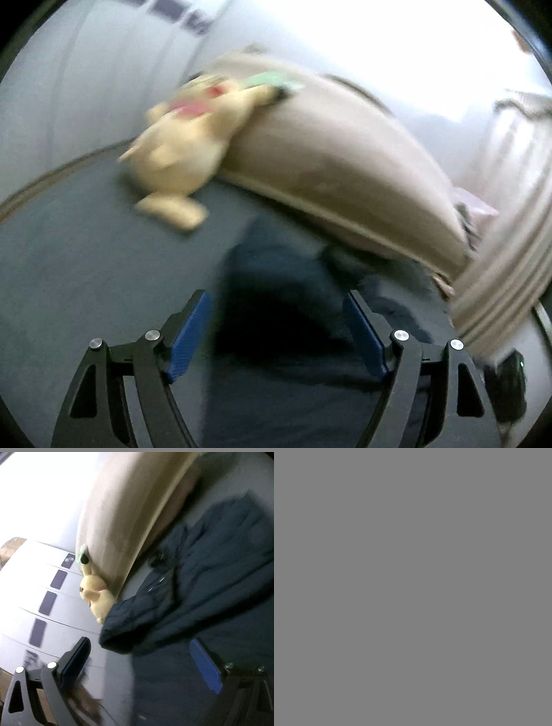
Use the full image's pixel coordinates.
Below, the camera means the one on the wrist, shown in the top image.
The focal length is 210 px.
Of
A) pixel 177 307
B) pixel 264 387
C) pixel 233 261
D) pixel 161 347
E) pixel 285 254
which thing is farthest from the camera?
pixel 285 254

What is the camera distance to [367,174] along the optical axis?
51.9cm

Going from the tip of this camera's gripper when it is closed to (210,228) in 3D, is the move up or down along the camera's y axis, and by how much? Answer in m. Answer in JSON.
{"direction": "up", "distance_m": 0.048}

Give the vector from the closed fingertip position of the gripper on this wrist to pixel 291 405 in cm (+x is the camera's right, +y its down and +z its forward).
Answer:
(1.8, 16.0, 5.6)

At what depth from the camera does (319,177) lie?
1.746ft

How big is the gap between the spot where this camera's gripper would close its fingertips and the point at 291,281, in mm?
219

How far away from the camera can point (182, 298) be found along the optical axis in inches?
9.40

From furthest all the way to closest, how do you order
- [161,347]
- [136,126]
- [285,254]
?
1. [136,126]
2. [285,254]
3. [161,347]

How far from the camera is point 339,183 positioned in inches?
21.01

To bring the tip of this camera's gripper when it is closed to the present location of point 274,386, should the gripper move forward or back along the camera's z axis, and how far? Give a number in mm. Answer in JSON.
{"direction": "forward", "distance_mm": 69}

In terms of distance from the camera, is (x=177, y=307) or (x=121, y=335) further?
(x=177, y=307)

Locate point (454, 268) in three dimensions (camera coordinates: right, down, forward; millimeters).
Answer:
(718, 130, 616)

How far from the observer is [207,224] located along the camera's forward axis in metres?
0.370

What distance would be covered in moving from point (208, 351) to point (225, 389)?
49 mm

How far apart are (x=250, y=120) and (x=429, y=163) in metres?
0.721

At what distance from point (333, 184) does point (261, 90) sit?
0.308m

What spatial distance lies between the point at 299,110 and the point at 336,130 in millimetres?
116

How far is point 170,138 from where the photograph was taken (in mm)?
308

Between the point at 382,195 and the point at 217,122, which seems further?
the point at 382,195

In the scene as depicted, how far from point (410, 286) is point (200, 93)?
88.0 cm

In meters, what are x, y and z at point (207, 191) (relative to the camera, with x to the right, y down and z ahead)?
(-0.157, -0.102, 0.460)

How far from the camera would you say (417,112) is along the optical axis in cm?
130.9

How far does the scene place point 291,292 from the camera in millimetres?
324

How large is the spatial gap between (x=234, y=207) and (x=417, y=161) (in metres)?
0.678

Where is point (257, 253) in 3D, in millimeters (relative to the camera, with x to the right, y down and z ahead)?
(-30, 29, 357)

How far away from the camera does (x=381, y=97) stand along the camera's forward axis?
1.312m

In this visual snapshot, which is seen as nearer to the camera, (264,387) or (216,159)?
(264,387)
